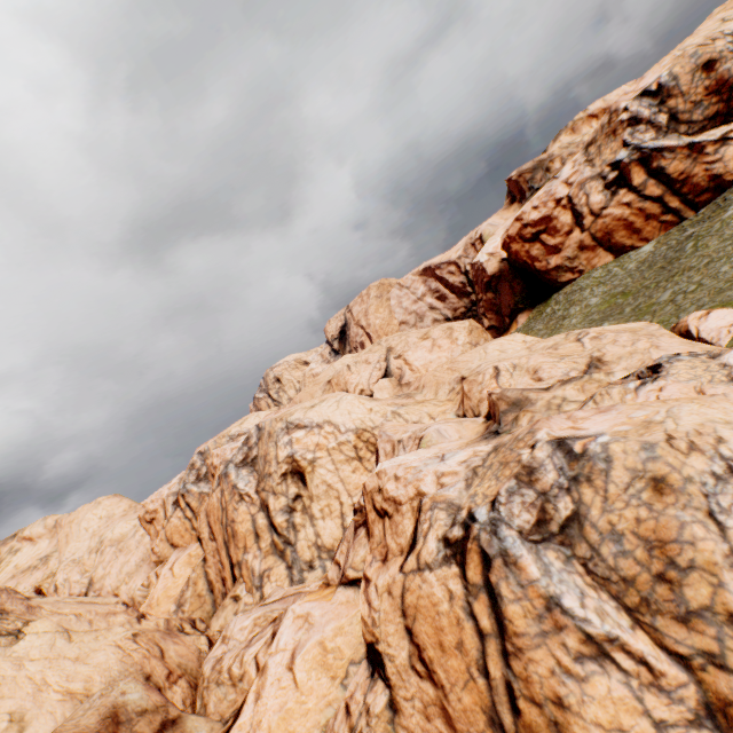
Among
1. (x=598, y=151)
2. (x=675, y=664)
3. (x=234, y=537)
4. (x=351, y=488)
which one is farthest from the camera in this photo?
(x=598, y=151)

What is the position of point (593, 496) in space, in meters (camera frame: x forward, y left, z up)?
(8.77, -5.44, -3.11)

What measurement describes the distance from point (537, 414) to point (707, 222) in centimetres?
2873

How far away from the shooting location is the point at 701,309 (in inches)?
860

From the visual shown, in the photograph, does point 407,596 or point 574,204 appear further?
point 574,204

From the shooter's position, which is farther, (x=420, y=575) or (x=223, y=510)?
(x=223, y=510)

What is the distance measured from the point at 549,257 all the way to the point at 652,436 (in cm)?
4307

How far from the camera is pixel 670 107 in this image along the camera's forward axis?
35.8 meters

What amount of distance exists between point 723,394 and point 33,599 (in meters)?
32.1

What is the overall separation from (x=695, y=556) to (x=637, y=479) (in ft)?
5.41

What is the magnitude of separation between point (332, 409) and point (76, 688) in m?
20.5

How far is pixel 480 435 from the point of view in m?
21.5

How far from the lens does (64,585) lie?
46125 mm

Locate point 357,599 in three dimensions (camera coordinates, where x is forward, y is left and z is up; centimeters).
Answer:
(1583, 37, -1007)

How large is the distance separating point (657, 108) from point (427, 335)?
31.8m

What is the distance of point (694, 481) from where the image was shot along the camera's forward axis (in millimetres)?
7410

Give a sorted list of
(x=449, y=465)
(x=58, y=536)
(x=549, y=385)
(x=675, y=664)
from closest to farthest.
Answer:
(x=675, y=664) → (x=449, y=465) → (x=549, y=385) → (x=58, y=536)

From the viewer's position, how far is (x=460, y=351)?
42562 millimetres

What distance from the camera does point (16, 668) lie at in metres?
14.3

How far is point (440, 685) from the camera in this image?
32.2 feet

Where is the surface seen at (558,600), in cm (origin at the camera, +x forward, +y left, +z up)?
(782, -409, -500)

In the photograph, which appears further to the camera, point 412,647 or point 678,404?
point 412,647

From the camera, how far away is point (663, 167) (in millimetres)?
35062
